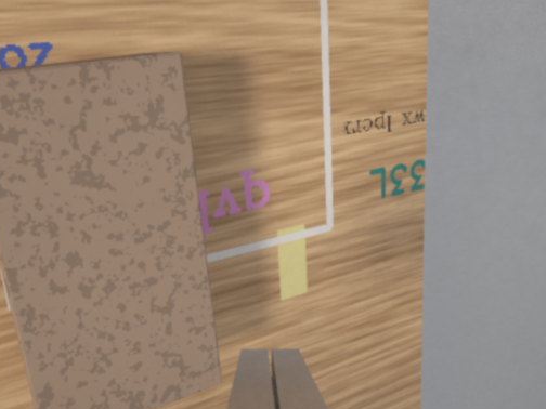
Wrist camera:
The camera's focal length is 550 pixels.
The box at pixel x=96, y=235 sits 0.15 metres from the camera.
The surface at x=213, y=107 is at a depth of 0.20 metres.
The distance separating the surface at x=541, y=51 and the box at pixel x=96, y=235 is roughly 1.54 metres.
